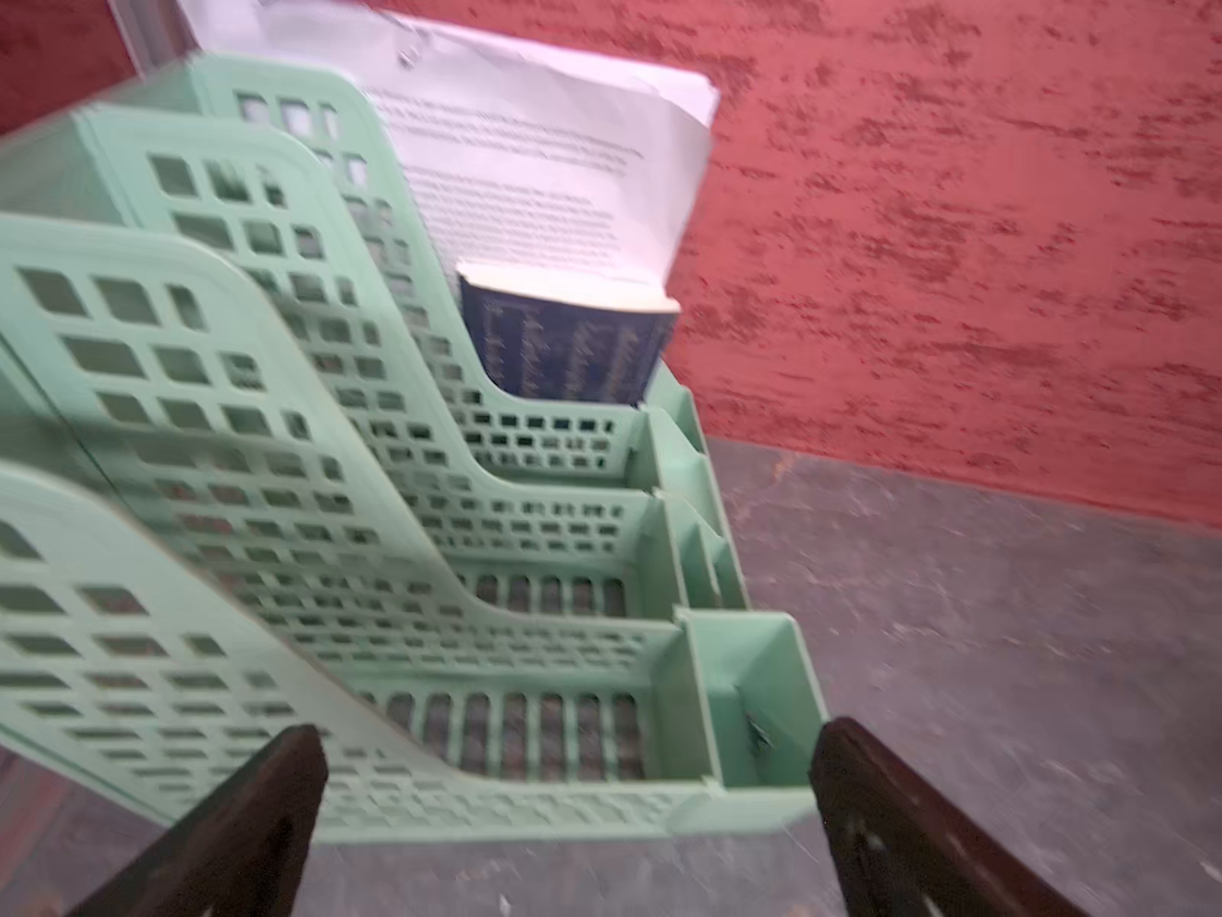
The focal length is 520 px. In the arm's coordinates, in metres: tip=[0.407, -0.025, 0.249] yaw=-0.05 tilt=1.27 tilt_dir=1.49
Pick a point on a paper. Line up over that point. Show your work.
Paper: at (551, 163)
Spot straight below the gripper: below the image
Offset right in the image ≈ -0.011 m
Offset up in the image ≈ 0.251 m
Image right, in the arm's axes = (cos(yaw), sin(yaw)) = (cos(-0.05), sin(-0.05)) = (0.999, -0.050)
Image up, in the arm's axes = (-sin(yaw), cos(yaw)) = (0.050, 0.999)
Move = offset right × image right + offset up × image up = -0.011 × (0.999, -0.050) + 0.251 × (0.050, 0.999) = (0.002, 0.251) m
Target = tip + move = (0.407, -0.025) + (0.002, 0.251) = (0.409, 0.226) m
Length of the move = √(0.002² + 0.251²) = 0.251 m
Lined up already (within 0.02 m)? 0.251 ≥ 0.02, so no
